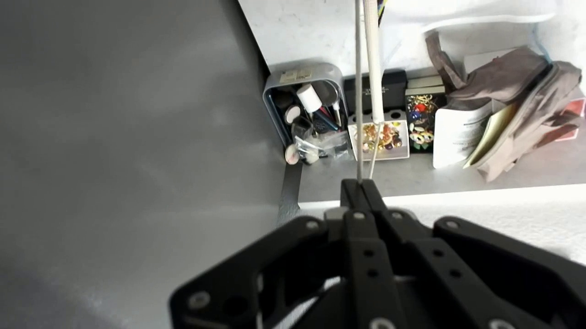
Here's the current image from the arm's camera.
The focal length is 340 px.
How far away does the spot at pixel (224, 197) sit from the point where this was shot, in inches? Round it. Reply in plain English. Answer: The camera is separated from the spot at pixel (224, 197) by 19 in.
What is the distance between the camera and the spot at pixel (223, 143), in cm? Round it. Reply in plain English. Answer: Along the camera's viewing axis, the spot at pixel (223, 143) is 50 cm out.
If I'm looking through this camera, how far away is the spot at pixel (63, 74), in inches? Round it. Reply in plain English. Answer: In camera coordinates, the spot at pixel (63, 74) has a depth of 10 in.
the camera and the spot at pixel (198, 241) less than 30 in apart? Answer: Yes.
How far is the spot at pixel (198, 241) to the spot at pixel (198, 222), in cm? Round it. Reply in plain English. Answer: The vector from the spot at pixel (198, 241) to the spot at pixel (198, 222) has a length of 2 cm.
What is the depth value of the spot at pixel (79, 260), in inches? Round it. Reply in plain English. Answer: The range from the camera to the spot at pixel (79, 260) is 10 in.
